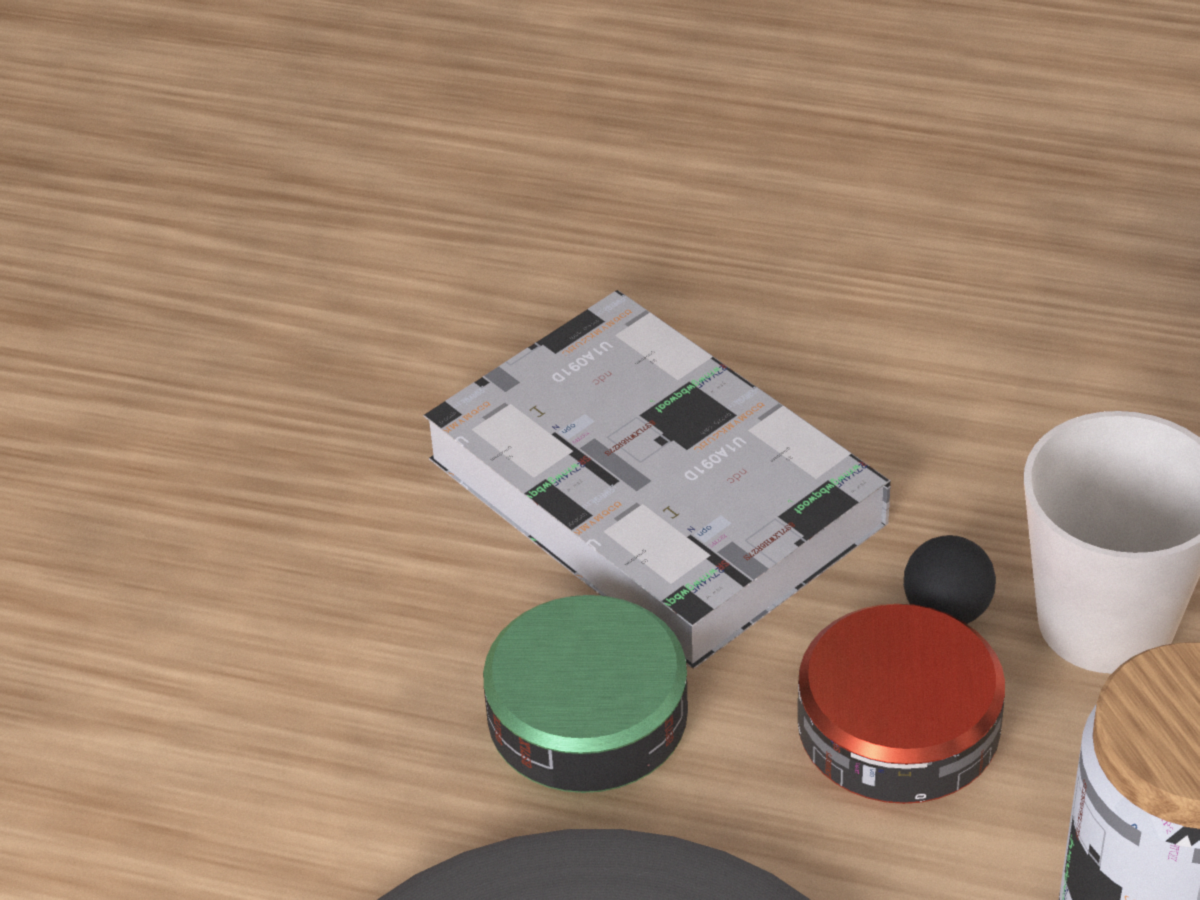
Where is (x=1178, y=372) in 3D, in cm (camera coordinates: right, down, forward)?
(27.5, -3.7, 125.4)

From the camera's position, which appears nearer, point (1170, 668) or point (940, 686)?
point (1170, 668)

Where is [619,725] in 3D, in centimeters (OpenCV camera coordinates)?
(0.8, 11.2, 107.3)

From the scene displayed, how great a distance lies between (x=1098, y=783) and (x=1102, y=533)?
0.786ft

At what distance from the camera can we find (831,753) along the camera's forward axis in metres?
1.076

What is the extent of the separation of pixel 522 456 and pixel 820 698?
19.5cm

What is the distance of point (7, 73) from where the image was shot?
1.456 metres

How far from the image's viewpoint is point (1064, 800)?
108.1 centimetres

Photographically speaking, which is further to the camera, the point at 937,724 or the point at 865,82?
the point at 865,82

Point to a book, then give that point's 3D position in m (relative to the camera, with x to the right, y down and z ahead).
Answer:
(658, 473), at (0.026, 0.011, 1.181)

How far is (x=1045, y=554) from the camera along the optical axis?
1.089 meters

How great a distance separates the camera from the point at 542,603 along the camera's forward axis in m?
1.127

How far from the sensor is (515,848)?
1.052 m

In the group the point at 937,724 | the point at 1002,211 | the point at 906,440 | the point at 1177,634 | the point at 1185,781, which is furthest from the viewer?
the point at 1002,211

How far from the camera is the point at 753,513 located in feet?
3.809

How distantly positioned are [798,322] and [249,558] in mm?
295

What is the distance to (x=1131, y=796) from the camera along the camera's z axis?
915 mm

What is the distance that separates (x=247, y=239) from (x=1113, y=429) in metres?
0.471
